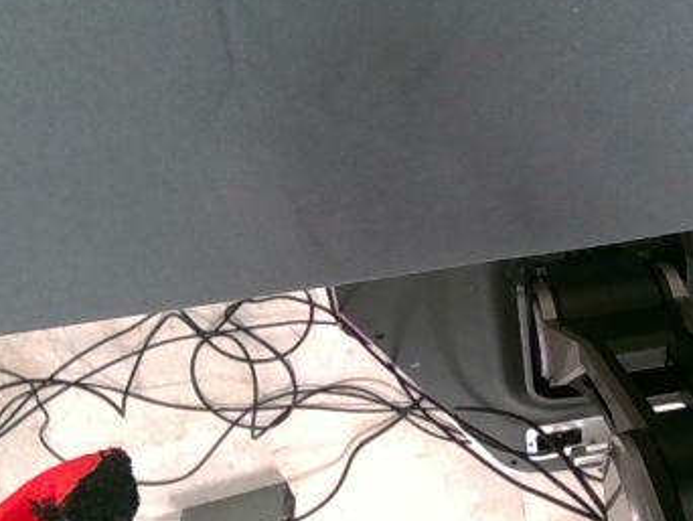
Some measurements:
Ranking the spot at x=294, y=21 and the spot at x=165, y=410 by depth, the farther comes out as the spot at x=165, y=410.
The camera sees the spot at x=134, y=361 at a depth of 136cm.
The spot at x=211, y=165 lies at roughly 22cm from the camera.
